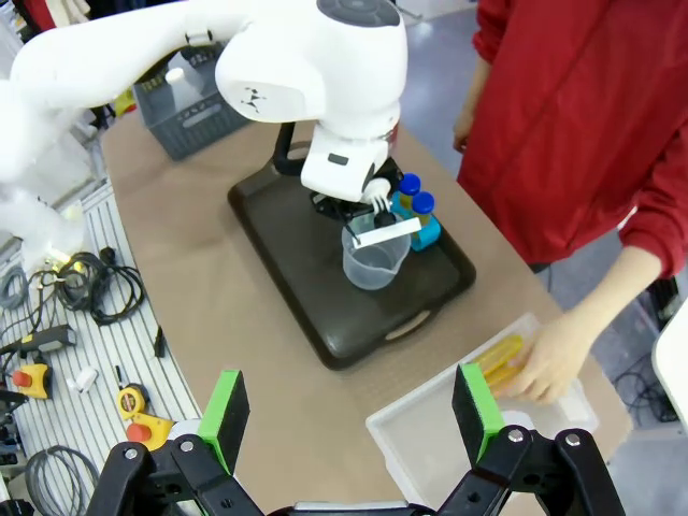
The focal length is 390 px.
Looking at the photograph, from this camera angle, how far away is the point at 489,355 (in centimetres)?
52.3

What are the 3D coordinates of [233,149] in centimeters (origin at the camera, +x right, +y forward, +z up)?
(-23.0, 76.8, 24.0)

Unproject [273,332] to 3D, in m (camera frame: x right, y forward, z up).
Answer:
(-0.115, 0.620, -0.109)

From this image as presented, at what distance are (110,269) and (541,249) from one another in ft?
3.209

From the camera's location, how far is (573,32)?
16.19 inches

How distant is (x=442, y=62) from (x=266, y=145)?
180.3 centimetres

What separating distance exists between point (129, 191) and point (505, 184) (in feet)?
2.554

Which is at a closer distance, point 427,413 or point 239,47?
point 239,47

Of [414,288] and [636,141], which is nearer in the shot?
[636,141]

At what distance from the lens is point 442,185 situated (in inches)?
27.65

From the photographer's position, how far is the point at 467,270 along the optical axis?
618 mm

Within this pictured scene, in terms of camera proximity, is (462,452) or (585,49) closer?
(585,49)

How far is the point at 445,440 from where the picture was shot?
1.780ft

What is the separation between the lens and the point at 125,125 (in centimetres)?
83.1

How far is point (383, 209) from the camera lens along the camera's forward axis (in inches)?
16.96

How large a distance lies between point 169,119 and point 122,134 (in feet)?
0.897

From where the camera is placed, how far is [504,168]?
2.248 feet
